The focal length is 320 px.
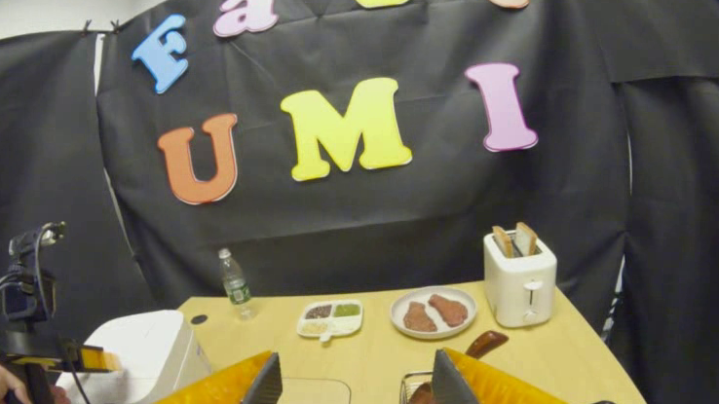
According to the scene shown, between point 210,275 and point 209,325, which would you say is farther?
point 210,275

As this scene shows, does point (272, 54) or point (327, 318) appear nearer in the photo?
point (327, 318)

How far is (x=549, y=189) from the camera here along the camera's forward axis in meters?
0.83

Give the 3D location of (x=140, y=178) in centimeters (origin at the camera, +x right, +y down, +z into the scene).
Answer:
(-79.2, -12.2, 93.8)

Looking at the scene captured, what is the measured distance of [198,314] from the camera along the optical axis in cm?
80.9

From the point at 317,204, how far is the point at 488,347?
0.69 meters

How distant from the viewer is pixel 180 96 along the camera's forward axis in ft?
3.04

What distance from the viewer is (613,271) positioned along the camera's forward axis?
828 millimetres

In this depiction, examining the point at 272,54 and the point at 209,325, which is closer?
the point at 209,325

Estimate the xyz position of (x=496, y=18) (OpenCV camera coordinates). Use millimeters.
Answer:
(453, -718, 801)

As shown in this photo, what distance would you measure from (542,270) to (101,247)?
1364mm

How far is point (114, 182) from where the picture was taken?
0.90 metres

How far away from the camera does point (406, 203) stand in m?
0.89

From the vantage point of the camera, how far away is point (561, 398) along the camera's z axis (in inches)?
12.36

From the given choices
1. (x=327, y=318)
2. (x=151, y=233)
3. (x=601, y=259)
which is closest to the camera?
(x=327, y=318)

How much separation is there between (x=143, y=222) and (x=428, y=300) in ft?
3.29

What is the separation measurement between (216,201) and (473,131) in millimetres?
836

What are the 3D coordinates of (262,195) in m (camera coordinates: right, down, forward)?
(-0.300, -0.028, 0.942)

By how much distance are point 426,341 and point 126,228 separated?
110.0cm

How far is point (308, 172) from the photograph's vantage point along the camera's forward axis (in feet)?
3.04

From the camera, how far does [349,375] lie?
1.626ft

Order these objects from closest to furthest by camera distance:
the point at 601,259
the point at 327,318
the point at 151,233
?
the point at 327,318 < the point at 601,259 < the point at 151,233

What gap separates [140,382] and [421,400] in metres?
0.39
